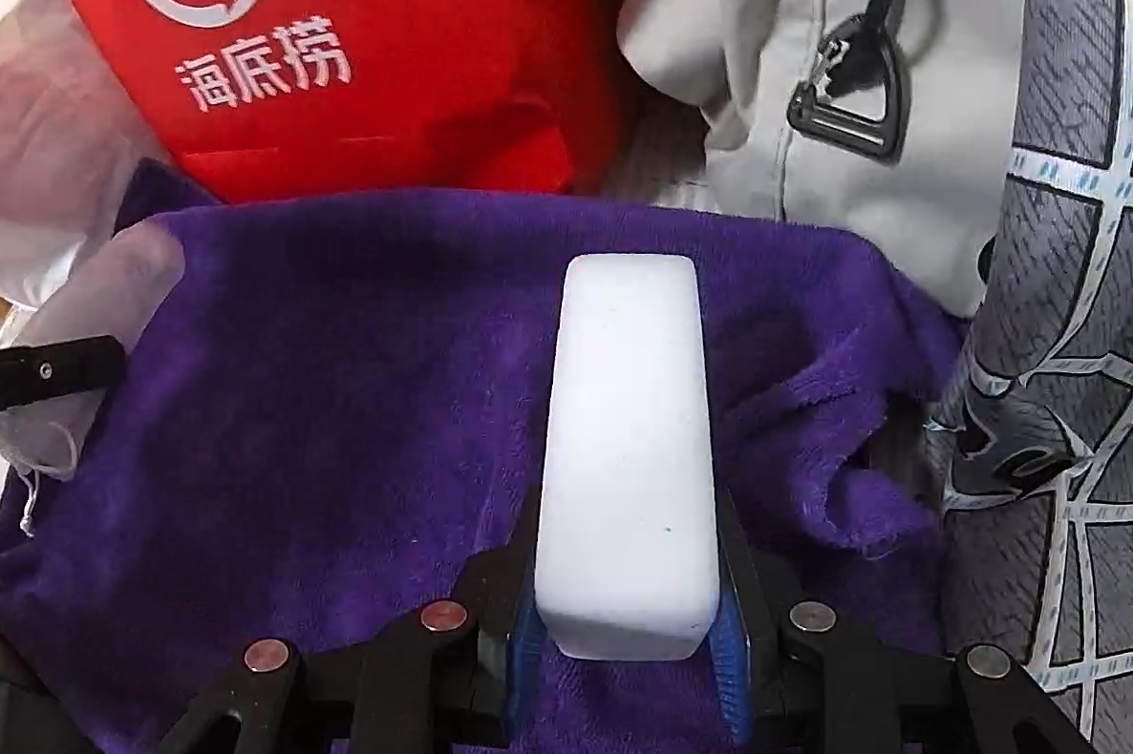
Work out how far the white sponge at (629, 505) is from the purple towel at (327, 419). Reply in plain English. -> Around 135 millimetres, point to point.
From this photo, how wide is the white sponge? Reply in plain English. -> I'd put it at 28 millimetres.
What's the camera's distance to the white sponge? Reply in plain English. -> 92 millimetres from the camera.
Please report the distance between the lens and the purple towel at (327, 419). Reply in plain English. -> It's about 181 millimetres away.
